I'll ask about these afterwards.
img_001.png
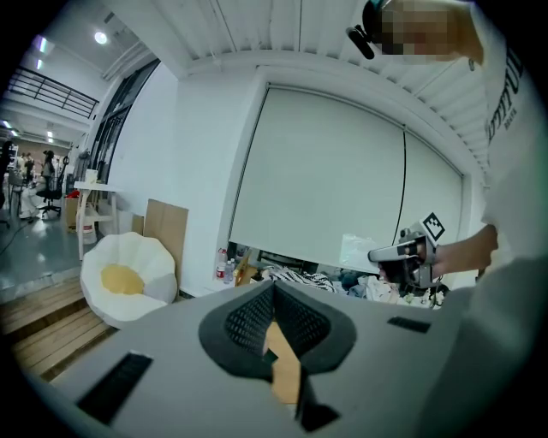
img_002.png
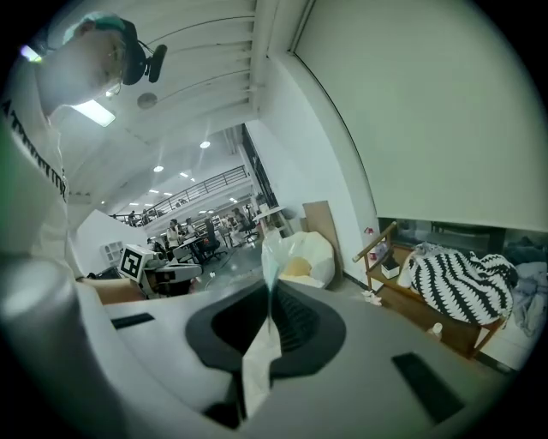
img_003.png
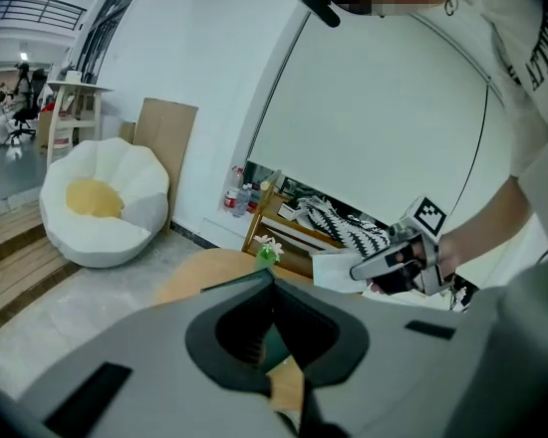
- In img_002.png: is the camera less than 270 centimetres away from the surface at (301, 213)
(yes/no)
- yes
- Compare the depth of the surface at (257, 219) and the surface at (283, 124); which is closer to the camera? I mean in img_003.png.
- the surface at (257, 219)
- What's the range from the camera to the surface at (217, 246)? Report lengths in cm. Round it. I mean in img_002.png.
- 344 centimetres
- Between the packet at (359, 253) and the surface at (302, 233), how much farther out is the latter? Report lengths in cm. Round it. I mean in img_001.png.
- 97 centimetres
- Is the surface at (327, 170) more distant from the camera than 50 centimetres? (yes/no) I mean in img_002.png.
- yes
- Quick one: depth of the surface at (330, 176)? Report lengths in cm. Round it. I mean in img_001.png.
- 116 centimetres
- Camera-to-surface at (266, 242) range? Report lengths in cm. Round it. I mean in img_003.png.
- 58 centimetres
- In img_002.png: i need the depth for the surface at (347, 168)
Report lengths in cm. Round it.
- 90 centimetres
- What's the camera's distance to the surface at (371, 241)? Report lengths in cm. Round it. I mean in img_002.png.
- 94 centimetres
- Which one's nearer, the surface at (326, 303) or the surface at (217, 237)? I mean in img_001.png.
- the surface at (326, 303)
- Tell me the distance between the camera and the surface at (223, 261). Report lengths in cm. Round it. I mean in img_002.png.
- 300 centimetres
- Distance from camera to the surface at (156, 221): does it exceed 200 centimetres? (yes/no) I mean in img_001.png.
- no
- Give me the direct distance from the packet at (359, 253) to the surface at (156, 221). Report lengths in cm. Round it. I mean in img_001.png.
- 168 centimetres
